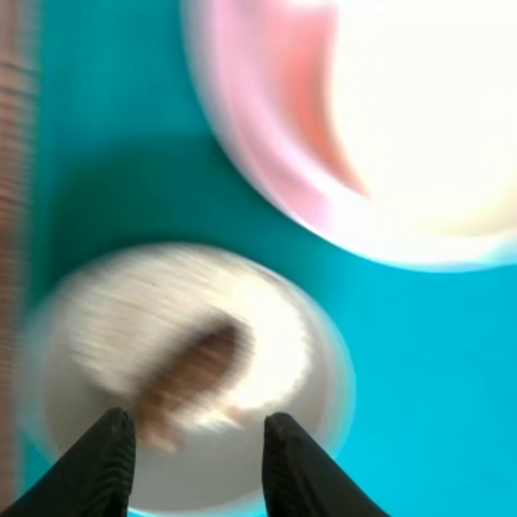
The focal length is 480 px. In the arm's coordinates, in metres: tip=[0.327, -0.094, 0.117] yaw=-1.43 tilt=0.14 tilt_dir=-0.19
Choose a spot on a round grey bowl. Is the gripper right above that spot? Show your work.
Round grey bowl: at (196, 484)
Going straight down, the gripper lands at: (185, 256)
Offset right in the picture ≈ 0.004 m
Offset up in the picture ≈ -0.098 m
Picture right, in the arm's axes = (cos(yaw), sin(yaw)) = (cos(-1.43), sin(-1.43)) = (0.140, -0.990)
Picture up, in the arm's axes = (-sin(yaw), cos(yaw)) = (0.990, 0.140)
Move = offset right × picture right + offset up × picture up = 0.004 × (0.140, -0.990) + (-0.098) × (0.990, 0.140) = (-0.096, -0.018) m
Goal = tip + move = (0.327, -0.094) + (-0.096, -0.018) = (0.231, -0.112) m
Length of the move = √((-0.096)² + (-0.018)²) = 0.098 m
Lined up (within 0.02 m)? 0.098 ≥ 0.02, so no
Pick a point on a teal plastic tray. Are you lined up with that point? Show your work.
Teal plastic tray: at (508, 357)
Going straight down, the gripper lands at: (185, 256)
Offset right in the picture ≈ 0.159 m
Offset up in the picture ≈ -0.054 m
Picture right, in the arm's axes = (cos(yaw), sin(yaw)) = (cos(-1.43), sin(-1.43)) = (0.140, -0.990)
Picture up, in the arm's axes = (-sin(yaw), cos(yaw)) = (0.990, 0.140)
Move = offset right × picture right + offset up × picture up = 0.159 × (0.140, -0.990) + (-0.054) × (0.990, 0.140) = (-0.031, -0.165) m
Goal = tip + move = (0.327, -0.094) + (-0.031, -0.165) = (0.296, -0.259) m
Length of the move = √((-0.031)² + (-0.165)²) = 0.168 m
Lined up (within 0.02 m)? 0.168 ≥ 0.02, so no
